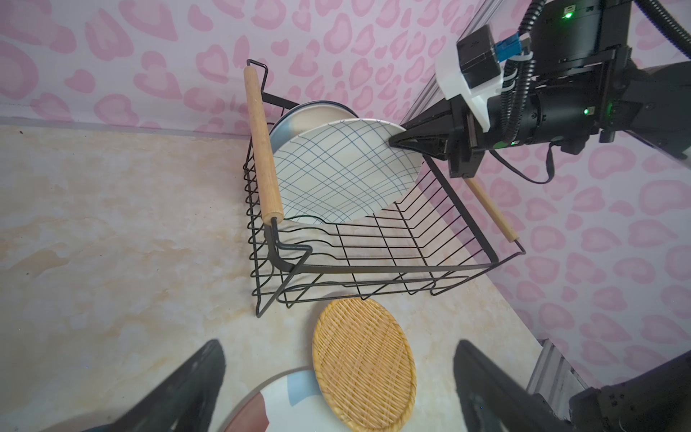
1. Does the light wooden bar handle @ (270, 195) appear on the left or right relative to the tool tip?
left
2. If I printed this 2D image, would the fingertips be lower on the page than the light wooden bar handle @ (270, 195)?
yes
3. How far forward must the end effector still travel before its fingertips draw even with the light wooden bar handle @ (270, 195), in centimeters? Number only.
13.3
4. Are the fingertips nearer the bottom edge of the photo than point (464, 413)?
no
